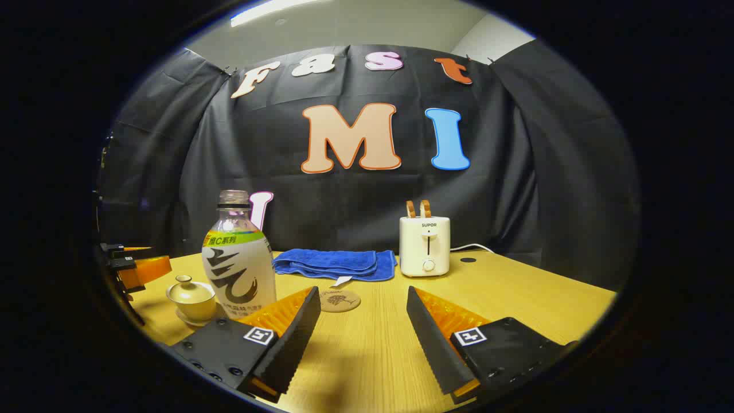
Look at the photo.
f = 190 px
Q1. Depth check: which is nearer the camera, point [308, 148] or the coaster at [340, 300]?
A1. Between point [308, 148] and the coaster at [340, 300], the one more in the foreground is the coaster at [340, 300].

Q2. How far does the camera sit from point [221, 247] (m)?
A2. From where the picture was taken, point [221, 247] is about 0.088 meters away.

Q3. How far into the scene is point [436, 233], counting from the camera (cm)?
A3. The camera sees point [436, 233] at a depth of 38.5 centimeters.

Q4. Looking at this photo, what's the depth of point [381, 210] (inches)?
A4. Point [381, 210] sits 25.1 inches from the camera.

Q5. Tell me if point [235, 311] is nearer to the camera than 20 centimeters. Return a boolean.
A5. true

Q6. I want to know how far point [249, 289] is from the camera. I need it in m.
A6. The estimated depth of point [249, 289] from the camera is 0.096 meters.

